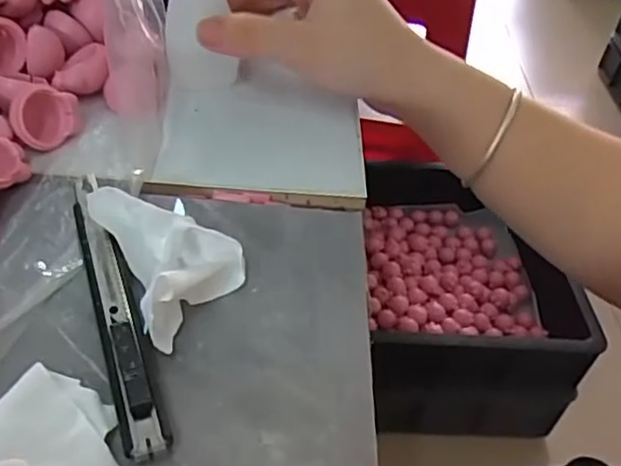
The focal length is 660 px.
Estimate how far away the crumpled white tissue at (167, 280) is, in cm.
25.4
